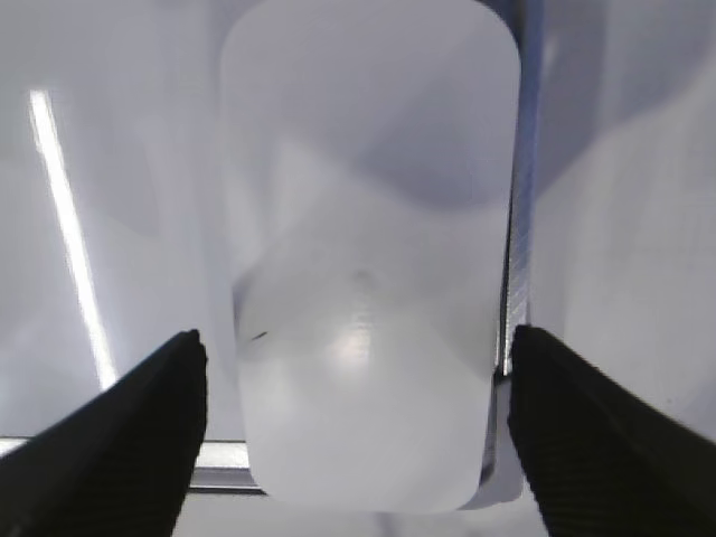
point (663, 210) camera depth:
155 mm
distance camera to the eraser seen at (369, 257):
122 mm
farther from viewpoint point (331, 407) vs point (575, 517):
point (331, 407)
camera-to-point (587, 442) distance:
84 mm
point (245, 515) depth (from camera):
206 mm
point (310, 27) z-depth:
114 mm
